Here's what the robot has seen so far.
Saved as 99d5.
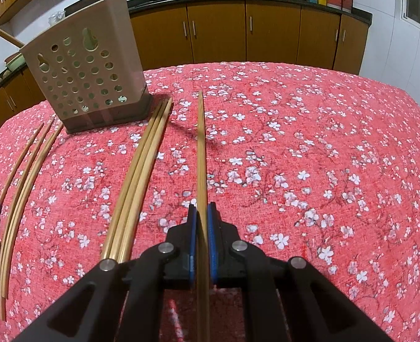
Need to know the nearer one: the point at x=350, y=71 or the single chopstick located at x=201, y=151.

The single chopstick located at x=201, y=151

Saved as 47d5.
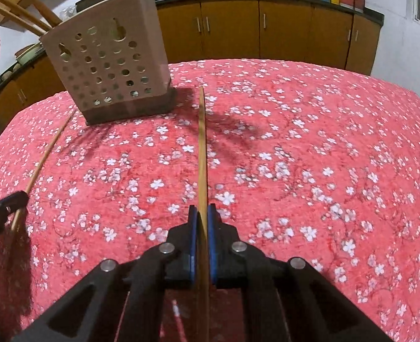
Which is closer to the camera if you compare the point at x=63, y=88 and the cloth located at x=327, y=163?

The cloth located at x=327, y=163

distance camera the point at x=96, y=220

131 millimeters

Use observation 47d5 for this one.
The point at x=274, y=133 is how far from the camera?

174 millimeters

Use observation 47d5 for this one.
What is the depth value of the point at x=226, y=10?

875 millimeters

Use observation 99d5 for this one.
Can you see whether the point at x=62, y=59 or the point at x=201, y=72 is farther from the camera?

The point at x=201, y=72

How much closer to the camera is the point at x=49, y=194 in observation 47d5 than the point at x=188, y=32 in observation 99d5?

837 millimeters

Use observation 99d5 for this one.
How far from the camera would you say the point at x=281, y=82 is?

244 millimeters

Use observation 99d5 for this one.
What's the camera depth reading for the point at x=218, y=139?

175 millimeters

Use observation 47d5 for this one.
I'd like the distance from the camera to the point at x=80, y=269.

106 millimeters

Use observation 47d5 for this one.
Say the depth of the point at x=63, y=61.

136 millimeters

